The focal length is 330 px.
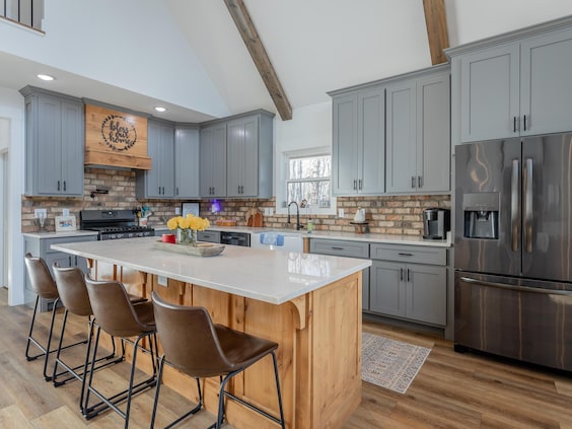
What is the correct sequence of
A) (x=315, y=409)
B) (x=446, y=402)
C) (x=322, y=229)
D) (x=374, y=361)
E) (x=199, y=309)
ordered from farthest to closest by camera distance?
(x=322, y=229)
(x=374, y=361)
(x=446, y=402)
(x=315, y=409)
(x=199, y=309)

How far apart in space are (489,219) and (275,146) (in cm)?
326

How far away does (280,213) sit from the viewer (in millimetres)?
5136

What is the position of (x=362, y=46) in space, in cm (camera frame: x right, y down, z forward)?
(89, -195, 383)

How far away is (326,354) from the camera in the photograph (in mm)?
1760

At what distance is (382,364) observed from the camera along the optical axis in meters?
2.63

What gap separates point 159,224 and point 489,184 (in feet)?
16.0

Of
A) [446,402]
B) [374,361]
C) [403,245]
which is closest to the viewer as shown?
[446,402]

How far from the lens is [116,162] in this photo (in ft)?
15.6

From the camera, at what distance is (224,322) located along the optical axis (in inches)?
76.7

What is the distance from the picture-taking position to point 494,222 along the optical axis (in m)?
2.66

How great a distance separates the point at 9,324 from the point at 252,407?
10.7ft

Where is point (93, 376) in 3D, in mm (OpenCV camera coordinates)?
(-1405, 1188, 2454)

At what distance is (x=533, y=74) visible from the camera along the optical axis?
2.53 metres

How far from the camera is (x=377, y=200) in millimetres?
4132

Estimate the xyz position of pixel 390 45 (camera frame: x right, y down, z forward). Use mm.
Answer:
(1175, -1891, 3680)

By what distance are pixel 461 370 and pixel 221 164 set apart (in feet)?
14.0

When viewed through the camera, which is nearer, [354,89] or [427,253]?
[427,253]

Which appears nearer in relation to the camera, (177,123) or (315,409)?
(315,409)

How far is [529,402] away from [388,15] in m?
3.62

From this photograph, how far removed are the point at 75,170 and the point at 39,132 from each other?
588mm

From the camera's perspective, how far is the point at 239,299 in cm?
186

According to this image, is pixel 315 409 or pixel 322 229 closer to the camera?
pixel 315 409
